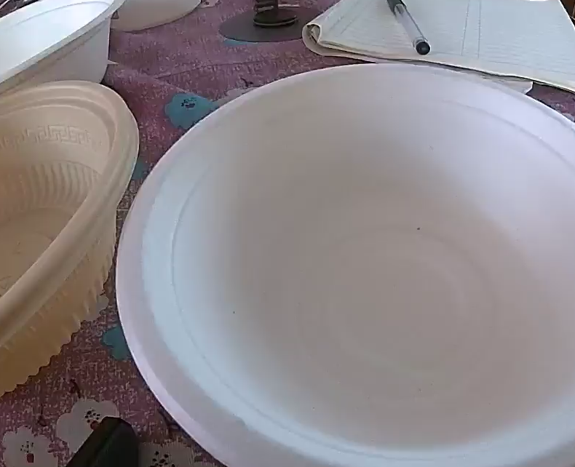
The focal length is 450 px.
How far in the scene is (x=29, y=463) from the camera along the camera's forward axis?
0.11 metres

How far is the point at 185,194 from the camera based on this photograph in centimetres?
11.6

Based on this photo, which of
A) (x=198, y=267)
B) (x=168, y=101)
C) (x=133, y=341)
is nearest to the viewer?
(x=133, y=341)

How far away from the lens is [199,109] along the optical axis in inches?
8.01

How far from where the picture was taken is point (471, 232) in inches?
5.35

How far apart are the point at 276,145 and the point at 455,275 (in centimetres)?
6.8

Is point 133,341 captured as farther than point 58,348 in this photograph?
No

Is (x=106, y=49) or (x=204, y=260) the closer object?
(x=204, y=260)

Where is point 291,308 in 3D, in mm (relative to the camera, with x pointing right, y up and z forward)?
(1, -22, 127)

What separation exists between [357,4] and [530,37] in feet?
0.43

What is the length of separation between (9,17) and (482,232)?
12.82 inches

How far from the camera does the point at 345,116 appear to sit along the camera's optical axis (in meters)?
0.14

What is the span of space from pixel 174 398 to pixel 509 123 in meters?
0.13

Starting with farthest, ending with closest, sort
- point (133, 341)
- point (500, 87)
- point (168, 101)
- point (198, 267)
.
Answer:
1. point (168, 101)
2. point (500, 87)
3. point (198, 267)
4. point (133, 341)

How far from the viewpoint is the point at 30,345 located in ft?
0.35

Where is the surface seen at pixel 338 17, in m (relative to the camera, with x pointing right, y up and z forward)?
(0.031, 0.147, 0.277)

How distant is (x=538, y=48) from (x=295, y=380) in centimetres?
27.0

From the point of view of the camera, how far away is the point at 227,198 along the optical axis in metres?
0.12

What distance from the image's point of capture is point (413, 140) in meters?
0.14

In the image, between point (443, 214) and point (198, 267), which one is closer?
point (198, 267)

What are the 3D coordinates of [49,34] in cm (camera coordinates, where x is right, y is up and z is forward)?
(-16.4, 14.1, 25.5)

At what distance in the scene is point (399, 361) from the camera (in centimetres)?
11.6

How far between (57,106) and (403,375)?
0.17 meters
